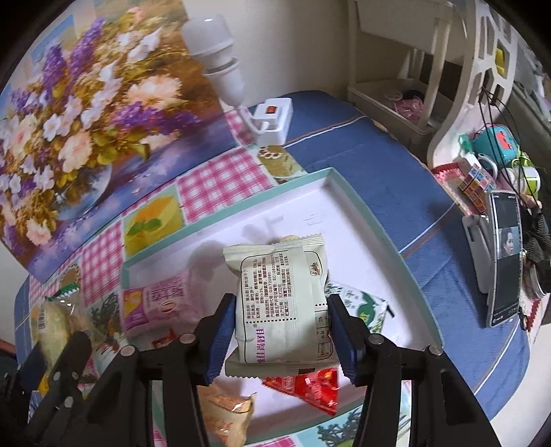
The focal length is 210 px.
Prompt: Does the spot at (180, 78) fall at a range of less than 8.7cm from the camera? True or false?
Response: False.

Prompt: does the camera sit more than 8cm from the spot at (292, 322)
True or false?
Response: True.

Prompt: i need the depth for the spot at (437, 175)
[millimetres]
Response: That's 252mm.

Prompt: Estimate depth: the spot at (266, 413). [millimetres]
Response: It's 152mm away.

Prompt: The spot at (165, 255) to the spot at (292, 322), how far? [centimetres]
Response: Looks like 19.8cm.

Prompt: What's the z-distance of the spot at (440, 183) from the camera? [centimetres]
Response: I'd estimate 24.2cm.

